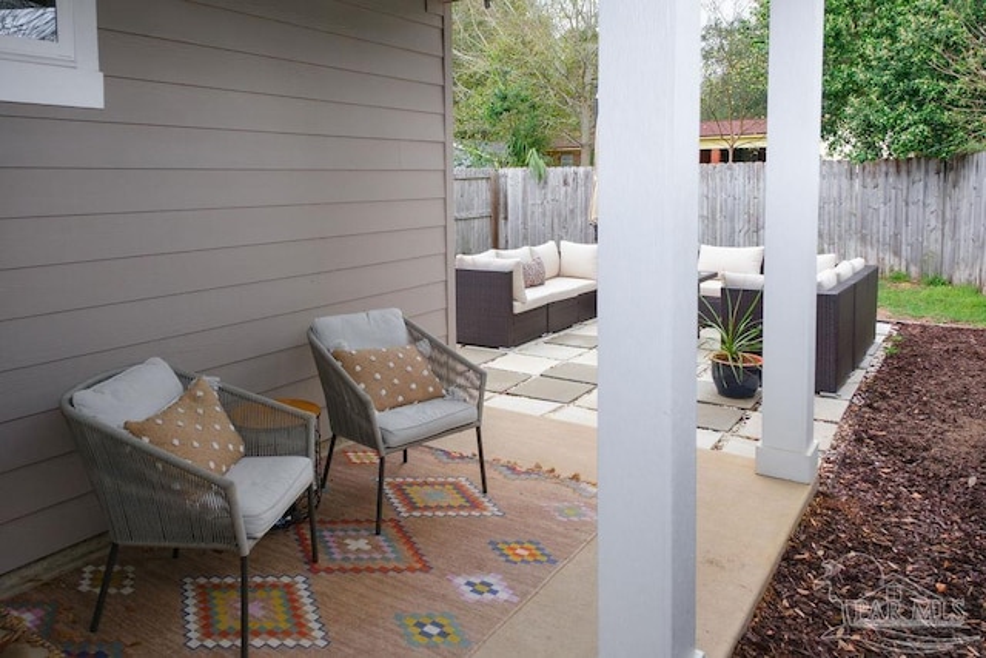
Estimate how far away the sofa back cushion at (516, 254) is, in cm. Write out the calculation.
Edge pixels: (496, 257), (532, 252)
Actual size ≈ 33.6 cm
Size in the image = sqrt((532 - 496)^2 + (257 - 252)^2) = 36 px
Focal length ≈ 810 px
Distance = focal length * actual size / size in the image = 810 * 33.6 / 36 = 756.0 cm
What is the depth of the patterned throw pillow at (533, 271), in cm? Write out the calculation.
Edge pixels: (533, 255), (533, 287)
Actual size ≈ 29.1 cm
Size in the image = 287 - 255 = 32 px
Distance = focal length * actual size / size in the image = 810 * 29.1 / 32 = 736.6 cm
